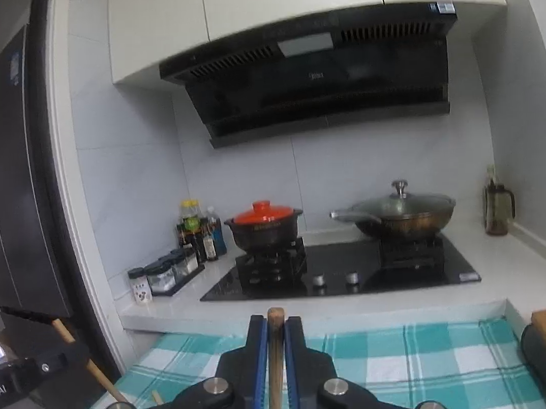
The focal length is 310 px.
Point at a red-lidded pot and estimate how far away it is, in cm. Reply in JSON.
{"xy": [266, 227], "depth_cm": 89.8}
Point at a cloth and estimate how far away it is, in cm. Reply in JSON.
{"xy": [469, 368], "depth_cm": 45.1}
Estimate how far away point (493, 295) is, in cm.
55.8
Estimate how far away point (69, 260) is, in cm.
75.0
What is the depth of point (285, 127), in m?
1.048
